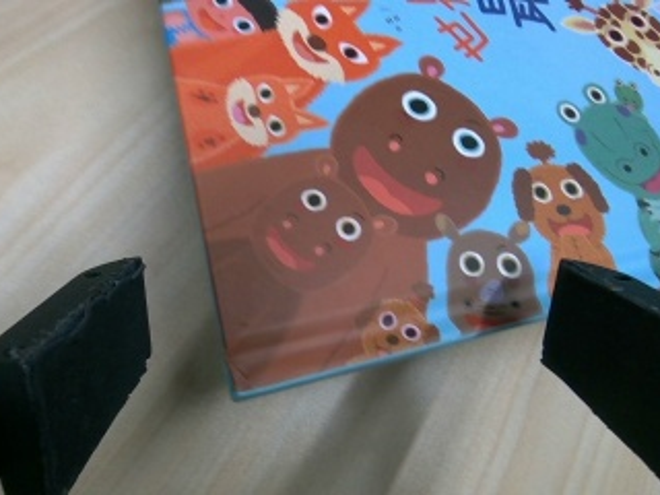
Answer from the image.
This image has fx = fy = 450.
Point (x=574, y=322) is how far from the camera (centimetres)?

8.4 cm, roughly.

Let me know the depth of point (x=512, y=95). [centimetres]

Its depth is about 12.8 cm.

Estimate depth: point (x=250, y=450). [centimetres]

It's roughly 11.2 cm from the lens.

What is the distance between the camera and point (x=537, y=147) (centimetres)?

Around 12.3 cm.

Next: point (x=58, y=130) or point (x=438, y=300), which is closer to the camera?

Going with point (x=438, y=300).

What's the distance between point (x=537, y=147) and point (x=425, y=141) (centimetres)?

It comes to 3.3 cm.

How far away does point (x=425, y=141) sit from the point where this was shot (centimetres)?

Around 11.4 cm.

